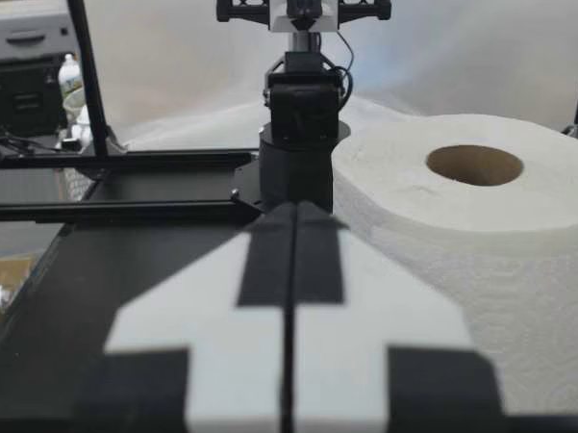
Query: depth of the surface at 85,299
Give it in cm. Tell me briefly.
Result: From where the picture was taken, the surface at 85,299 is about 65.5 centimetres away.
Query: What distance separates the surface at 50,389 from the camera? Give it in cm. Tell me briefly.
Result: The z-distance from the camera to the surface at 50,389 is 53.4 centimetres.
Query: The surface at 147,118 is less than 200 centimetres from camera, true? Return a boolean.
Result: true
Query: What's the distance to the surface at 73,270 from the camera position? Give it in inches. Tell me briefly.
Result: Relative to the camera, the surface at 73,270 sits at a depth of 27.9 inches.
